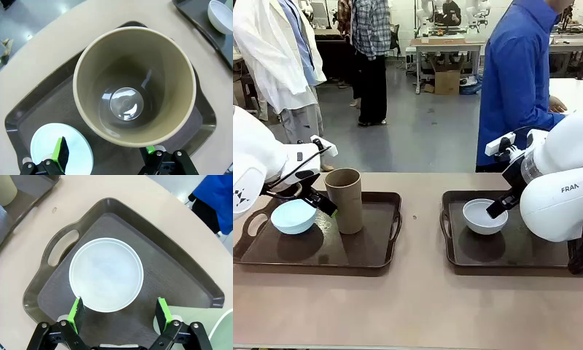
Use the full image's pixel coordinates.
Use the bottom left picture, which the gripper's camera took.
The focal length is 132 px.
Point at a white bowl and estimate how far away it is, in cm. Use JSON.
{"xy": [106, 280], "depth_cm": 23.0}
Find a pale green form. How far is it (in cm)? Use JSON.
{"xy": [196, 315], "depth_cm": 13.9}
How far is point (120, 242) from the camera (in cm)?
20.4
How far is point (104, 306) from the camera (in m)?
0.196
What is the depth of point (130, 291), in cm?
21.2
